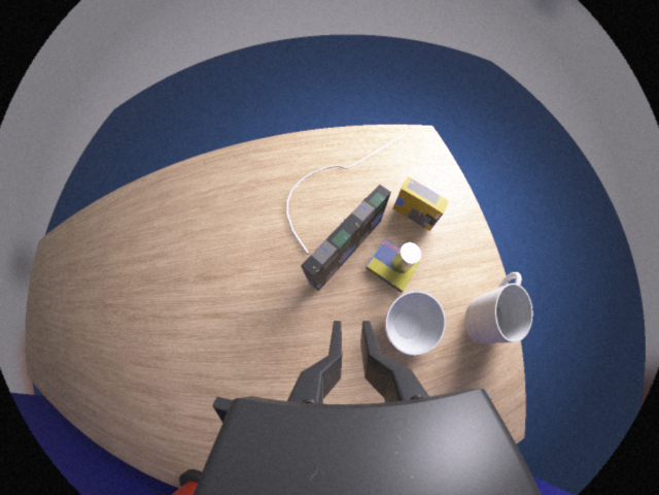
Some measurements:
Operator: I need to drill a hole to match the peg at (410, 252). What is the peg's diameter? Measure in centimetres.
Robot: 2.8
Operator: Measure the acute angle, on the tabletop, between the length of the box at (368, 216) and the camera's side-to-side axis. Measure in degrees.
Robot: 49
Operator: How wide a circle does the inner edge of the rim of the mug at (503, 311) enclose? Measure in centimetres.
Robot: 7.7
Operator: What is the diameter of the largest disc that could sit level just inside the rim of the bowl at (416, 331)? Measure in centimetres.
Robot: 8.0
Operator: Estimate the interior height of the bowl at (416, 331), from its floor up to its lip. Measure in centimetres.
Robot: 3.5
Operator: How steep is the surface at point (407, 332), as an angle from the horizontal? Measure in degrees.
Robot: 1
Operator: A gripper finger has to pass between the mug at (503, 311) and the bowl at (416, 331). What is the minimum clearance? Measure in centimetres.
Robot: 5.5
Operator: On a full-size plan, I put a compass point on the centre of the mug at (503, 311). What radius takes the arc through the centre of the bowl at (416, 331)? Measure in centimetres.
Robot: 13.7
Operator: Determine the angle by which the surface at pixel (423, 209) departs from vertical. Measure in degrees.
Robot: 1
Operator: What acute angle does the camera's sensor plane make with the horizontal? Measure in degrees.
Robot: 23
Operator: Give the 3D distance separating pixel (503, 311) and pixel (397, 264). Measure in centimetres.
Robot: 21.2
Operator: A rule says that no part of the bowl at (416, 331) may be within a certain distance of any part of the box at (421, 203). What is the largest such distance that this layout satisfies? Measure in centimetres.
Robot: 11.6
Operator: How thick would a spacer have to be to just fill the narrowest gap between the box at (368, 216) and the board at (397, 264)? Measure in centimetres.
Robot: 2.5
